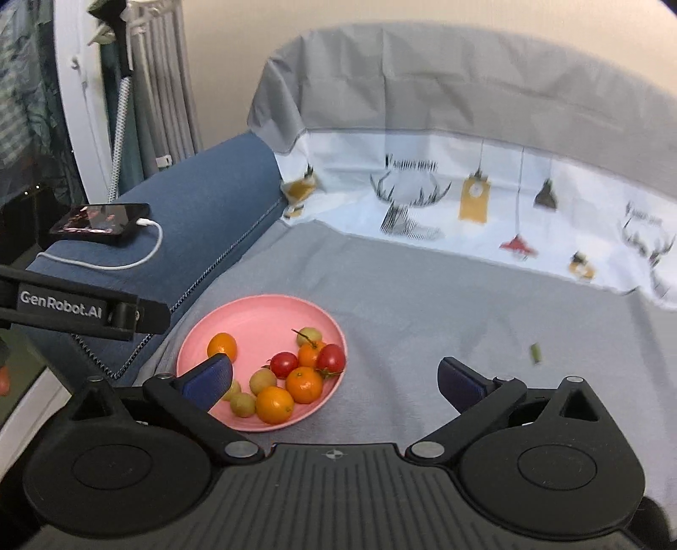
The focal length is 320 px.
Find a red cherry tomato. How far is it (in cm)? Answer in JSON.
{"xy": [283, 361], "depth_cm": 32.7}
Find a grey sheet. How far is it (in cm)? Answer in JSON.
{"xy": [407, 308], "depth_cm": 43.2}
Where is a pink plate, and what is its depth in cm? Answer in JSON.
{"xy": [259, 323], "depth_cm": 40.1}
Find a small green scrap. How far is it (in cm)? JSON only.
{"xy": [534, 348], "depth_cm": 35.2}
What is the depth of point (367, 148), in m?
0.643
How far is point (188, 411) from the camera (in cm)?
6.9
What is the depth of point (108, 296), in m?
0.093
